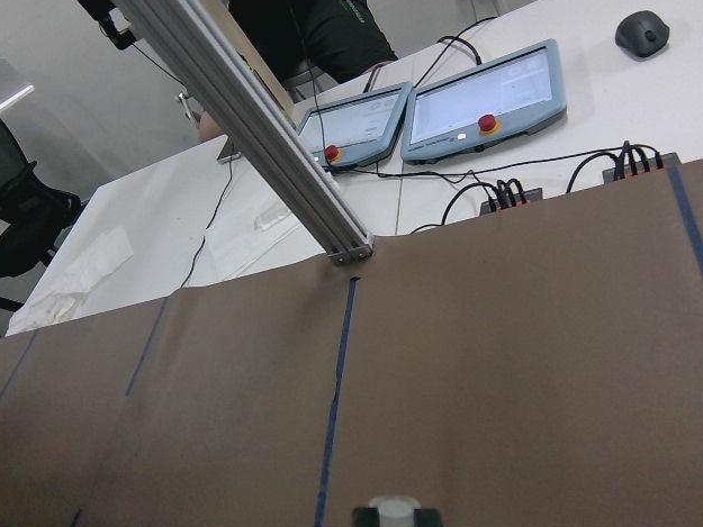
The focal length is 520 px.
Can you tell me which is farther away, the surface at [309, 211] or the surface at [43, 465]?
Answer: The surface at [43, 465].
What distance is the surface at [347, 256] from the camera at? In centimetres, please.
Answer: 73.7 centimeters.
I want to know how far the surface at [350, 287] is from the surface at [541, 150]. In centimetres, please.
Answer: 39.5 centimeters.
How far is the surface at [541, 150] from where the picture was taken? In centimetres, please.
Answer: 83.9 centimeters.
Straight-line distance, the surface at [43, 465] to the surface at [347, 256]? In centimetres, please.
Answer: 59.6 centimeters.
